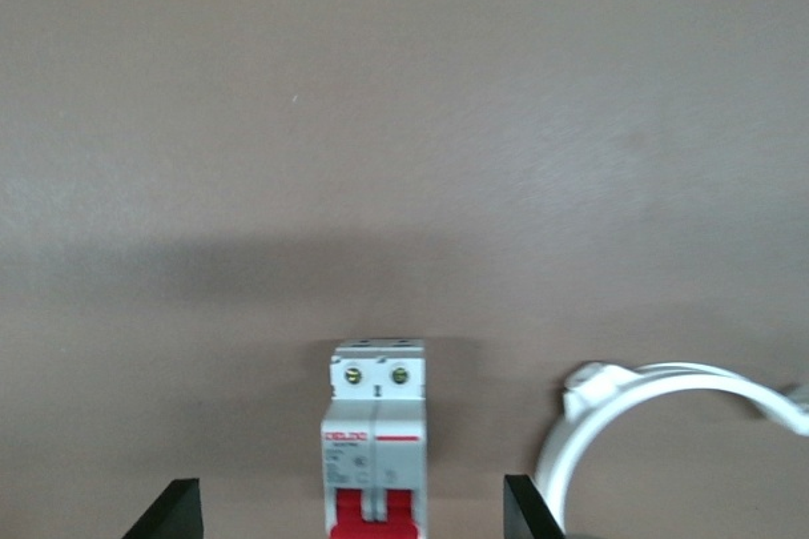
Which side of the white clip at column 648, row 415 needs a block so the circuit breaker at column 374, row 462 can't slide sideways into it, right or left, from the camera's view?
left

If the right half of the photo were blacked out, could you still see the white clip at column 648, row 415?
no

